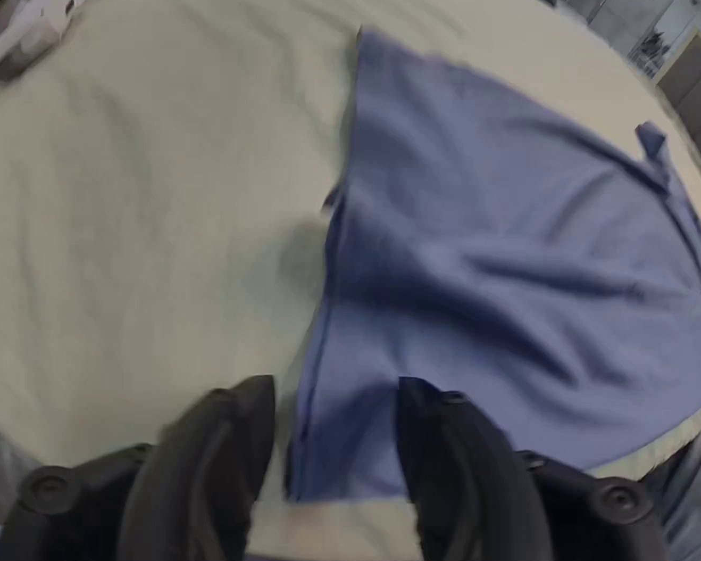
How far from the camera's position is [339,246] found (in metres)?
0.152

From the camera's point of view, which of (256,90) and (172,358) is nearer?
(172,358)

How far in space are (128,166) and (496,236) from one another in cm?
23.5

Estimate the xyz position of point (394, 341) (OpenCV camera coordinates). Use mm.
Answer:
(23, 32, 154)

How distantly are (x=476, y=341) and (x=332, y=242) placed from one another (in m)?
0.101

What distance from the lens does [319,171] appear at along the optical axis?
164 mm

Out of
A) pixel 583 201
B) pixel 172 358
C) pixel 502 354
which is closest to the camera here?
pixel 172 358

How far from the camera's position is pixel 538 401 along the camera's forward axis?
162mm

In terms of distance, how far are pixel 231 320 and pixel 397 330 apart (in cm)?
8.4

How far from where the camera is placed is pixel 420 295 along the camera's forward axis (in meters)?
0.156

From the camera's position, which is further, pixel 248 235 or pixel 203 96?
pixel 203 96

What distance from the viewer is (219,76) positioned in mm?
175

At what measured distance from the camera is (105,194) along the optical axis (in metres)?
0.136

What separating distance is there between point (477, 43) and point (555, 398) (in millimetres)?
367

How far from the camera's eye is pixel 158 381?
118 millimetres

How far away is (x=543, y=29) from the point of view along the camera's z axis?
375mm

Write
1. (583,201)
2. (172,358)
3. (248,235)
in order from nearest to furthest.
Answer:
(172,358) → (248,235) → (583,201)

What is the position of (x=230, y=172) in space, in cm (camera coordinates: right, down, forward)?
(-6.8, -6.0, 15.3)

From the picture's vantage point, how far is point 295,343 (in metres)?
0.136

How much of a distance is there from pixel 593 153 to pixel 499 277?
20.8 centimetres

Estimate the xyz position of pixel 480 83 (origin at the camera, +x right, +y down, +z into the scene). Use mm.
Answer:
(121, -176, 219)

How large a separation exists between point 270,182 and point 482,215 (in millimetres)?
130

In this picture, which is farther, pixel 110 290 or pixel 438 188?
pixel 438 188
